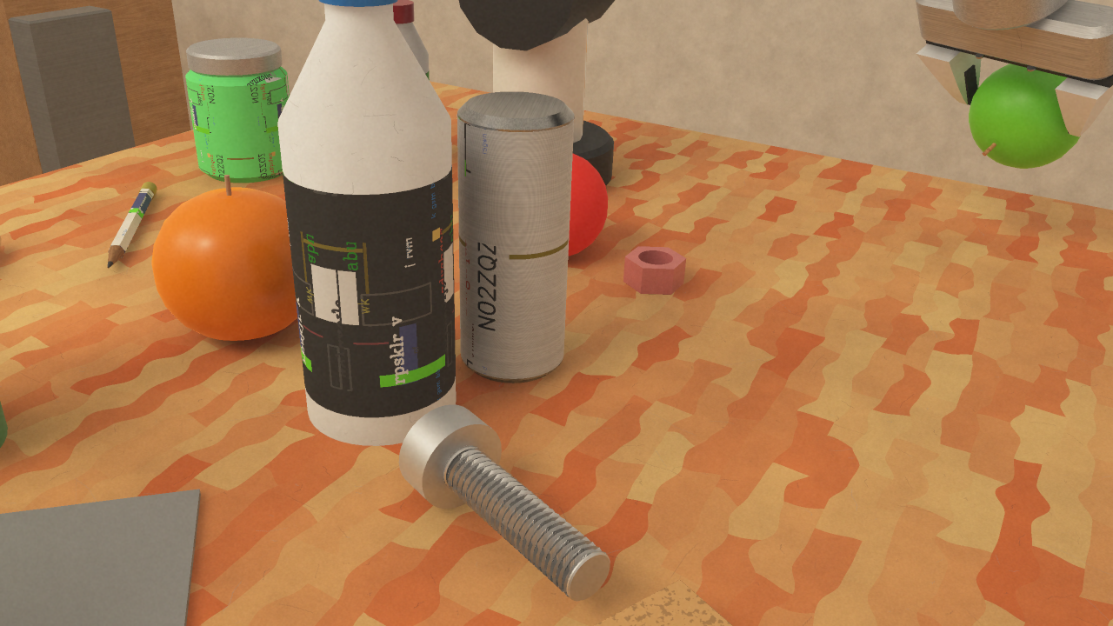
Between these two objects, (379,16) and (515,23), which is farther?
(515,23)

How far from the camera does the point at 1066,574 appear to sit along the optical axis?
36.1 cm

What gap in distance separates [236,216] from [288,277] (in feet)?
0.125

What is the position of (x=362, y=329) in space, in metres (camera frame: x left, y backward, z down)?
(0.080, -0.391, 0.007)

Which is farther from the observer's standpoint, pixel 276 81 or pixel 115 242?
pixel 276 81

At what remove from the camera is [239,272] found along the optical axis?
45.3 centimetres

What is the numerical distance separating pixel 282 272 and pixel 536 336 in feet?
0.423

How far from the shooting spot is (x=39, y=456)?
40.4cm

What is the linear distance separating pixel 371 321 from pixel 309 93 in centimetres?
9.4

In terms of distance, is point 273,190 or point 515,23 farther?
point 273,190

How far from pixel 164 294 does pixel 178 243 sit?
1.13 inches

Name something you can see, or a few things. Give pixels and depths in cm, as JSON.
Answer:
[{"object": "bolt", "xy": [470, 475], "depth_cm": 36.0}, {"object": "pencil", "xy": [131, 223], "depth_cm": 60.8}]

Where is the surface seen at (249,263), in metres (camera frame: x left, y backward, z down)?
(0.147, -0.454, -0.024)

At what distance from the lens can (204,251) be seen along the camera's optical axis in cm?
45.1

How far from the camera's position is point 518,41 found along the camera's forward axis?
0.646 m

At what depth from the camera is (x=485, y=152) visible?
1.354 ft

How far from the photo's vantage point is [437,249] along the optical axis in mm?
394

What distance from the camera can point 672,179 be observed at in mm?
746
